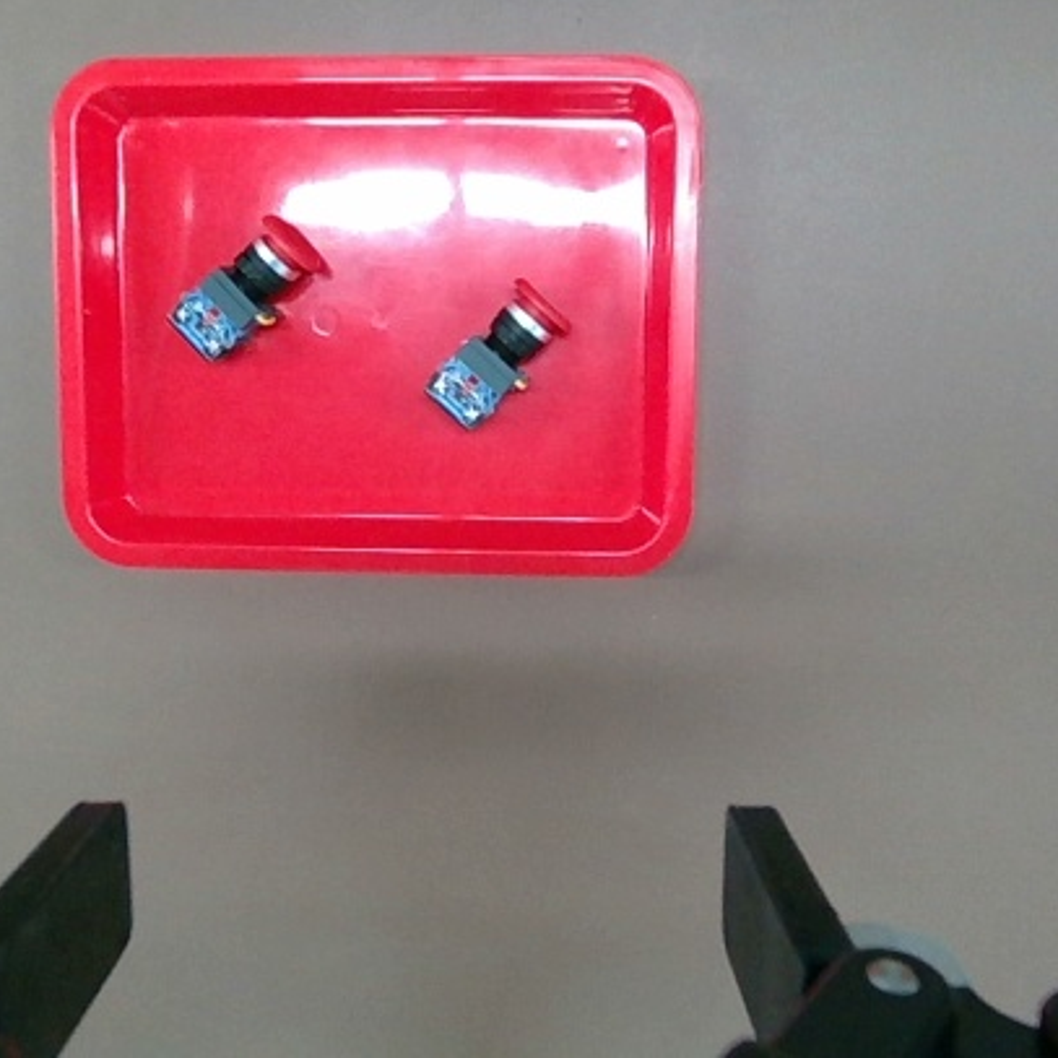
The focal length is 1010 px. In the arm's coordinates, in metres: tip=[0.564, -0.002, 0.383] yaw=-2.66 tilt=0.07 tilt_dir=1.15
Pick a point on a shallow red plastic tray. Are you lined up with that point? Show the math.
Shallow red plastic tray: pixel (443, 180)
Going straight down, the gripper lands at: (513, 467)
Gap right in the image: about -0.034 m
Gap up in the image: about 0.153 m
Image right, in the arm's axes = (cos(yaw), sin(yaw)) = (cos(-2.66), sin(-2.66)) = (-0.886, -0.463)
Image up, in the arm's axes = (-sin(yaw), cos(yaw)) = (0.463, -0.886)
Move = gap right * image right + gap up * image up = -0.034 * (-0.886, -0.463) + 0.153 * (0.463, -0.886) = (0.101, -0.120) m
Goal = tip + move = (0.564, -0.002) + (0.101, -0.120) = (0.665, -0.122) m
Length of the move = sqrt(0.101^2 + (-0.120)^2) = 0.157 m
Lined up (within 0.02 m)? 0.157 >= 0.02, so no
